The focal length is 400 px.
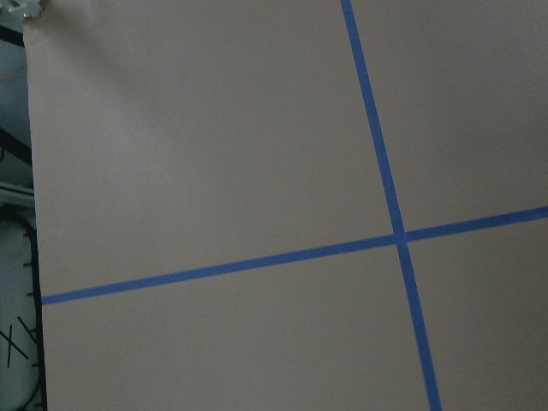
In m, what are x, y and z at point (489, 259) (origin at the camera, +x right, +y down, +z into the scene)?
(0.194, 0.046, 0.359)

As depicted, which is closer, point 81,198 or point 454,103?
point 454,103

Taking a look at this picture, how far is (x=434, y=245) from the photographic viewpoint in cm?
37.0

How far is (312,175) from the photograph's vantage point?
403 millimetres

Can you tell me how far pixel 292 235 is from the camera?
1.309ft

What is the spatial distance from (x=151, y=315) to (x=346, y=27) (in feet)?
1.202

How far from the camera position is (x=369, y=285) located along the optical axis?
0.377m

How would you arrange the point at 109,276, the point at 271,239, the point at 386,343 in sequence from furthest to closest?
the point at 109,276, the point at 271,239, the point at 386,343

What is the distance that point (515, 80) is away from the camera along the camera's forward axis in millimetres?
376

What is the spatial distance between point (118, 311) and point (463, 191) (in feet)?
1.214

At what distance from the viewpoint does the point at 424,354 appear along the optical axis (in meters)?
0.359

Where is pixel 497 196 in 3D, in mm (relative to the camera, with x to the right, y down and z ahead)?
(204, -10, 365)

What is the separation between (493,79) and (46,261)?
1.675 ft

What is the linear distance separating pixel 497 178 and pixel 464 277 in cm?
9.7

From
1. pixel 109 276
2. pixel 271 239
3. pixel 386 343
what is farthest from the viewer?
pixel 109 276

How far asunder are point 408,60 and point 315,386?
0.332m

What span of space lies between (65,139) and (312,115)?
29.4 centimetres

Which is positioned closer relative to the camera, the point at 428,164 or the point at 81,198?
the point at 428,164

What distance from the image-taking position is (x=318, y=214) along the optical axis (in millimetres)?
397

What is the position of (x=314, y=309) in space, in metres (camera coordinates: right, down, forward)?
(0.039, 0.098, 0.385)

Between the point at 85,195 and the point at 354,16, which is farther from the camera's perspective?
the point at 85,195

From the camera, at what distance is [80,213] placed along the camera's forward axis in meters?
0.454

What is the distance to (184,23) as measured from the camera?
18.21 inches
